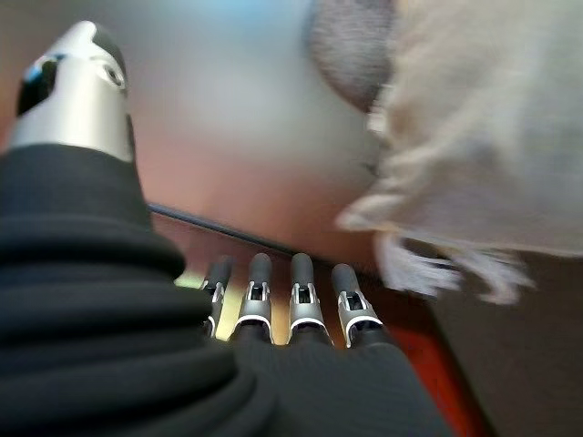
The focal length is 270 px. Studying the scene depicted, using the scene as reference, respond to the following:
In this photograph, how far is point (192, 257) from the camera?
31.31 inches

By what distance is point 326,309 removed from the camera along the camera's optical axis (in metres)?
0.814

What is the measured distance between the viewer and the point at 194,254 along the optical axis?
80.4 cm

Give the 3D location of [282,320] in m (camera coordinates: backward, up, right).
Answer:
(-0.730, -0.265, 0.040)

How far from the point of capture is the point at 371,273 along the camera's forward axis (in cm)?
99.1

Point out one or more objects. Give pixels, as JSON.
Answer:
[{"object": "cushion", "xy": [482, 137]}]

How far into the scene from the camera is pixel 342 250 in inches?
39.70

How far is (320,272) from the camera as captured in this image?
922mm

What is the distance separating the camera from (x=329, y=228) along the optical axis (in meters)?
0.946

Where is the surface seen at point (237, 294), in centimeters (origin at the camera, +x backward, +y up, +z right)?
(-74.6, -20.1, -8.4)

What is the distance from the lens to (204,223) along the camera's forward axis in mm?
919
